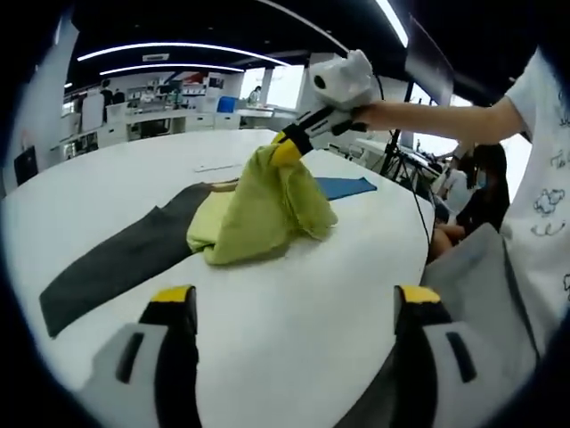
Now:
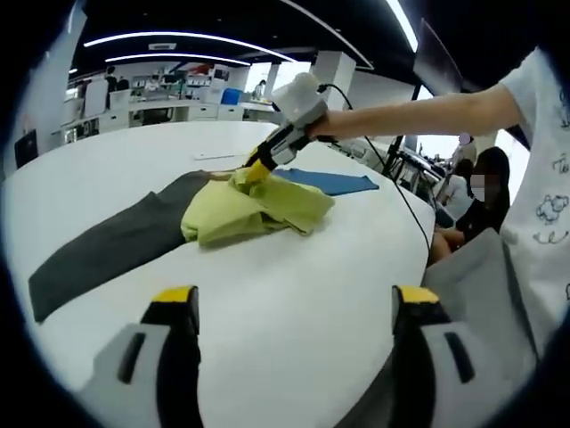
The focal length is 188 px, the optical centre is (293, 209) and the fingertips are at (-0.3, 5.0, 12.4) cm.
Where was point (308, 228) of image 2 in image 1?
[310, 234]
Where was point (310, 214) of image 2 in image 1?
[310, 220]
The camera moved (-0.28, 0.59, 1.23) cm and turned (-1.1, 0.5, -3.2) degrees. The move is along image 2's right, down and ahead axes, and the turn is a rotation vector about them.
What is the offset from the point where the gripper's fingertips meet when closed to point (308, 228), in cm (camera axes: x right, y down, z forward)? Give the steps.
In image 1: (310, 234)
Lens distortion: small
Without the rotation = (310, 234) rotated by (1.1, -0.5, 3.2) degrees = (307, 231)
Disparity in y = 231 - 228 = 3 px, too small to triangulate
Estimated depth ≈ 31.7 cm
Right of the camera = (x - centre x) × depth / focal length = (308 - 293) × 31.7 / 188 = 2.5 cm
Down from the camera = (y - centre y) × depth / focal length = (228 - 209) × 31.7 / 188 = 3.2 cm
Offset = (right, down, depth) - fingertips = (2.5, 3.2, 31.7) - (-0.3, 5.0, 12.4) = (2.8, -1.8, 19.3) cm
Between the fingers? no
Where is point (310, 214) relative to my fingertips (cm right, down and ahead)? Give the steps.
In image 1: (310, 220)
Lens distortion: small
Without the rotation = (310, 220) rotated by (1.1, -0.5, 3.2) degrees = (308, 217)
Disparity in y = 217 - 214 = 3 px, too small to triangulate
Estimated depth ≈ 34.1 cm
Right of the camera = (x - centre x) × depth / focal length = (310 - 293) × 34.1 / 188 = 3.1 cm
Down from the camera = (y - centre y) × depth / focal length = (214 - 209) × 34.1 / 188 = 0.9 cm
Offset = (right, down, depth) - fingertips = (3.1, 0.9, 34.1) - (-0.3, 5.0, 12.4) = (3.4, -4.1, 21.7) cm
Between the fingers? no
